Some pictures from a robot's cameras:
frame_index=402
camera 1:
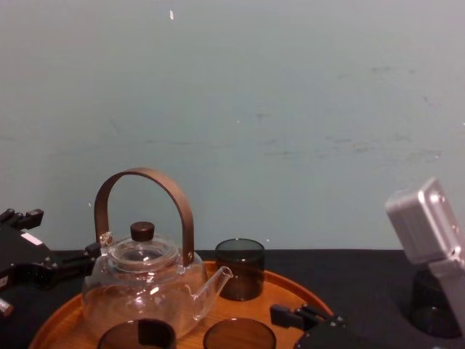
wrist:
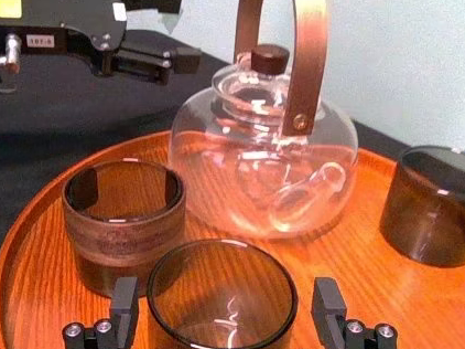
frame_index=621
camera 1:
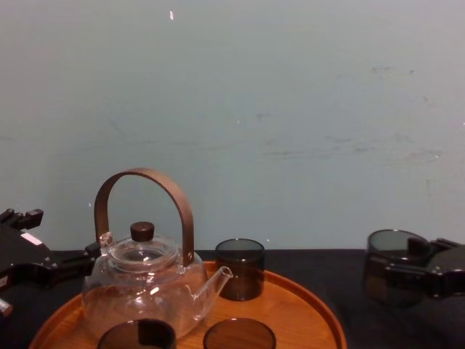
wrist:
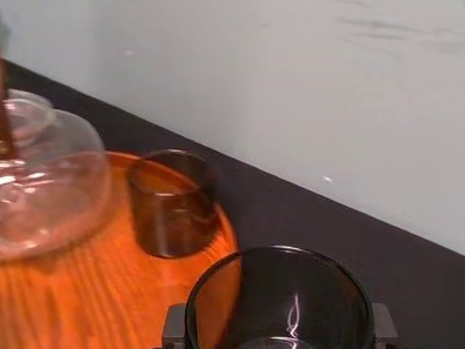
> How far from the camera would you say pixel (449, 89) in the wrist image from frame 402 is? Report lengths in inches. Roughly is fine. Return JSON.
{"answer_in": 17}
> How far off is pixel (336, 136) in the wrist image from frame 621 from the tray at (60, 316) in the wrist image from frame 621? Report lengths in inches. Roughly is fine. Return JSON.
{"answer_in": 10}
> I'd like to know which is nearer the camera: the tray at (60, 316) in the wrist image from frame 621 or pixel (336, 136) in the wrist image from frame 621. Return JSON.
{"answer": "tray at (60, 316) in the wrist image from frame 621"}
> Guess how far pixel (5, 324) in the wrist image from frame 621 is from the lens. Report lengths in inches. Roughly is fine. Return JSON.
{"answer_in": 12}
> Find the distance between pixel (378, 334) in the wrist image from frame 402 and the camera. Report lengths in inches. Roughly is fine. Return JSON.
{"answer_in": 6}
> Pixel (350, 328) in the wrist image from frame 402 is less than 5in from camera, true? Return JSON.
{"answer": false}
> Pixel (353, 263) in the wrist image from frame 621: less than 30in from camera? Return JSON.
{"answer": true}
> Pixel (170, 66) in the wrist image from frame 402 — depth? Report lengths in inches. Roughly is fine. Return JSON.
{"answer_in": 12}
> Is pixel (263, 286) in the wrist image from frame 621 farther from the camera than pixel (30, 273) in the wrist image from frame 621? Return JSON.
{"answer": false}
